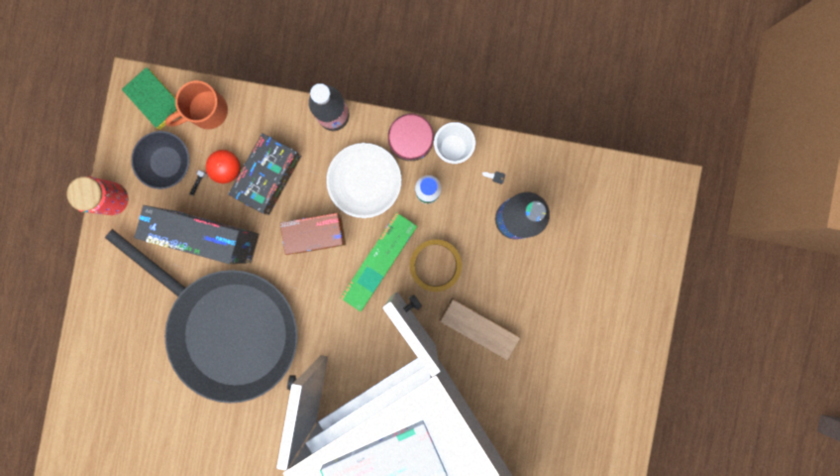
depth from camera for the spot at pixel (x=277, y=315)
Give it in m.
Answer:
1.69 meters
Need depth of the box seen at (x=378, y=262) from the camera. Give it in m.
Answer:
1.66 meters
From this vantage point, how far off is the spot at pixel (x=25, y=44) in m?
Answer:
2.53 meters
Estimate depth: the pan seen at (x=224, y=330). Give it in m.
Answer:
1.69 meters
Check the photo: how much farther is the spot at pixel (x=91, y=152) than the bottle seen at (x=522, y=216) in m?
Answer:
1.07 meters
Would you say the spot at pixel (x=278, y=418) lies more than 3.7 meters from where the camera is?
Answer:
Nope
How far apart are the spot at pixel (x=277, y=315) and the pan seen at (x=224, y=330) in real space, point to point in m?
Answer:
0.10 meters
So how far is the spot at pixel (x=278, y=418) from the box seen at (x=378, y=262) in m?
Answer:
0.35 meters
